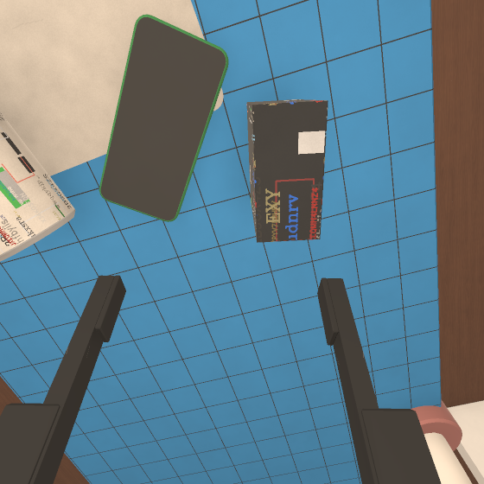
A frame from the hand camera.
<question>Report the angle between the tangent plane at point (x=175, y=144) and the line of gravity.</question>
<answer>90°.</answer>
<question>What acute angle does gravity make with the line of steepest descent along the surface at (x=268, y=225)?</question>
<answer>90°.</answer>
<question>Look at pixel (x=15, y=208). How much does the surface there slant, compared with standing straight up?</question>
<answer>51°.</answer>
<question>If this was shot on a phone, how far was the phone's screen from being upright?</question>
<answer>65°.</answer>
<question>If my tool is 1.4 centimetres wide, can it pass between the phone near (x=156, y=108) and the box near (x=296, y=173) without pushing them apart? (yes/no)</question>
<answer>Yes.</answer>
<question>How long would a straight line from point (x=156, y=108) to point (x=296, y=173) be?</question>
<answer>13.6 centimetres.</answer>
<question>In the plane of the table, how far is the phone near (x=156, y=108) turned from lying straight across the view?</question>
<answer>68°.</answer>
